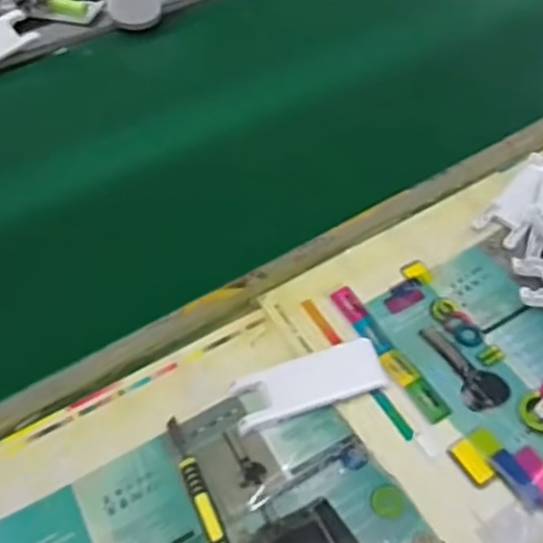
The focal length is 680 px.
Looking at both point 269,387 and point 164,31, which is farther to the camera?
point 164,31

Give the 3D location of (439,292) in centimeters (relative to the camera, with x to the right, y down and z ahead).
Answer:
(13.2, 1.5, 51.7)

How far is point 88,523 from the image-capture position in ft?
1.414

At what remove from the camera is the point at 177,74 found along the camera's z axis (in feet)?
2.468

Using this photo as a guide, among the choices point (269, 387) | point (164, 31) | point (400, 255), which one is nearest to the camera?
point (269, 387)

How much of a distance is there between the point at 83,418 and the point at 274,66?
471mm

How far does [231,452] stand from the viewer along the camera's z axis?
0.449 meters

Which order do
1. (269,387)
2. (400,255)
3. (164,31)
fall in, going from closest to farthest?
1. (269,387)
2. (400,255)
3. (164,31)

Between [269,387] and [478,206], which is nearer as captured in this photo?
[269,387]

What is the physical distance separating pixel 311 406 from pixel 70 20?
569 mm

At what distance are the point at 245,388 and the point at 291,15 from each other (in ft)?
1.737

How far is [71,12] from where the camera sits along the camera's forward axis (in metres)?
0.809

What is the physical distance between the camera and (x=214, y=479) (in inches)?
17.19

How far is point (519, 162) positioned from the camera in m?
0.589

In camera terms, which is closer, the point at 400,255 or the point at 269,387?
the point at 269,387

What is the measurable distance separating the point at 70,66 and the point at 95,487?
1.602 feet

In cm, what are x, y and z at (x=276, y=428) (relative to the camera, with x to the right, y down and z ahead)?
(0.6, 10.2, 45.4)

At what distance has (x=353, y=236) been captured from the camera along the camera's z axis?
0.561m

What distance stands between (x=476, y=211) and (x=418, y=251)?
67mm

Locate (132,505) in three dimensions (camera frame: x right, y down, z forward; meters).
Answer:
(-0.082, 0.142, 0.437)

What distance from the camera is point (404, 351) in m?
0.485

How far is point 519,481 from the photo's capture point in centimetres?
41.9

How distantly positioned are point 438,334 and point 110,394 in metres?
0.235
